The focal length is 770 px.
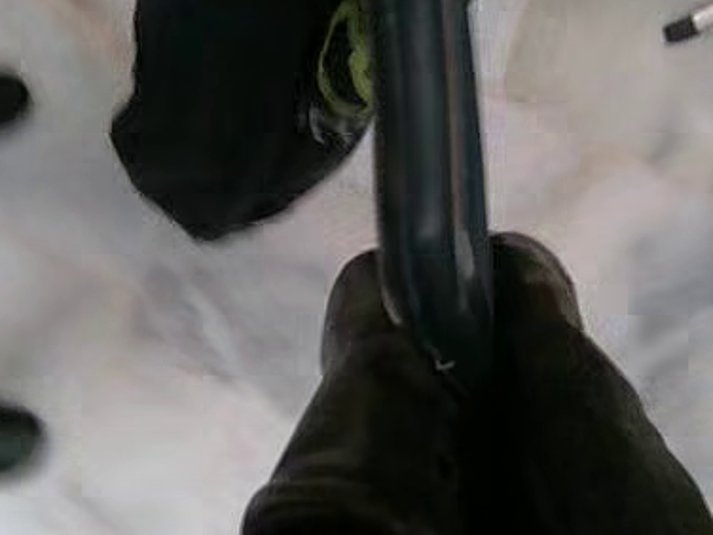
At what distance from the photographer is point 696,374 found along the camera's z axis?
0.872 m

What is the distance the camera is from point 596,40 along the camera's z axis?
880 millimetres

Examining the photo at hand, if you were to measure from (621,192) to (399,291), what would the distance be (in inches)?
33.70

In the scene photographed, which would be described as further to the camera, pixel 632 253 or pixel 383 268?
pixel 632 253

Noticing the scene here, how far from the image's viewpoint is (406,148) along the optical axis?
0.067m

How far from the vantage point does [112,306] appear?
70.4cm

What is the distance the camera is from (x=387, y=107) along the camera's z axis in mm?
68

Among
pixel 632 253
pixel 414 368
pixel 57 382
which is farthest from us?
pixel 632 253

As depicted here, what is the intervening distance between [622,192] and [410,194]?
85.9 centimetres

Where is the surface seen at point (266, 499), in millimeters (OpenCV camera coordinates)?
(-7, 19, 64)

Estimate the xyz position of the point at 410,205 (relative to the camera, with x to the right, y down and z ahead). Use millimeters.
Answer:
(5, -6, 69)

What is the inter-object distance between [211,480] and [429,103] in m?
0.697

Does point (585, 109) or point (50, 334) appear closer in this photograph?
point (50, 334)

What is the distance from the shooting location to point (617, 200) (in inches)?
34.18

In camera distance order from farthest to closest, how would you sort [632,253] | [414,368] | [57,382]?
[632,253], [57,382], [414,368]

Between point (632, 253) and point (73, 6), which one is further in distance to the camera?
point (632, 253)

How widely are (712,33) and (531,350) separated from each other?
0.985m

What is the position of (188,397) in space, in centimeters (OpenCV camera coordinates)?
(-15.7, 12.1, 71.7)

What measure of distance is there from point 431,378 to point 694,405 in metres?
0.892

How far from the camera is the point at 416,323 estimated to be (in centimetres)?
7.1

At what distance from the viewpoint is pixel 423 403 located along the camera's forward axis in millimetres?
65

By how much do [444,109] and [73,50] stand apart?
72.8 centimetres

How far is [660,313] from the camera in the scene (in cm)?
86.7
